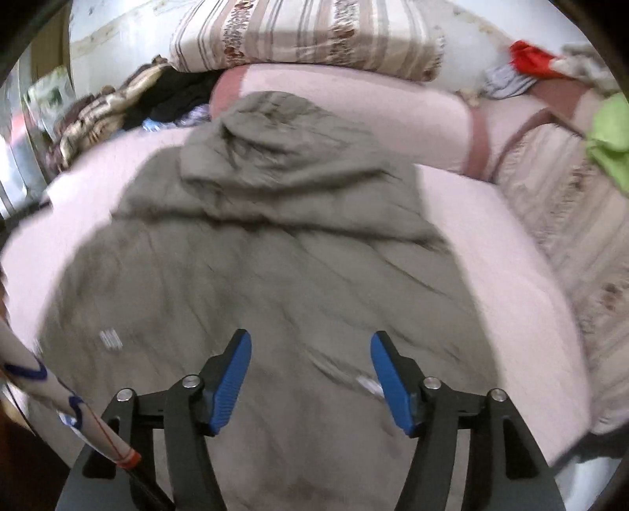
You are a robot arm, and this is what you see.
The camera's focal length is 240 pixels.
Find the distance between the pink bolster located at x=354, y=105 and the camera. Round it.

50 cm.

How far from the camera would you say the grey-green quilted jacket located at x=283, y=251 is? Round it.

25 cm.

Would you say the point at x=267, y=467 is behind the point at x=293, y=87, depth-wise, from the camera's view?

No.

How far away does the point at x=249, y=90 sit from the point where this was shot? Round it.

48 cm.

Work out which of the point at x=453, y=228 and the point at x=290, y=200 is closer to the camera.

The point at x=290, y=200.

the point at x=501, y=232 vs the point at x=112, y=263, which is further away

The point at x=501, y=232.

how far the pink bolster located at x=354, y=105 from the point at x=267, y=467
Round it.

67 cm.

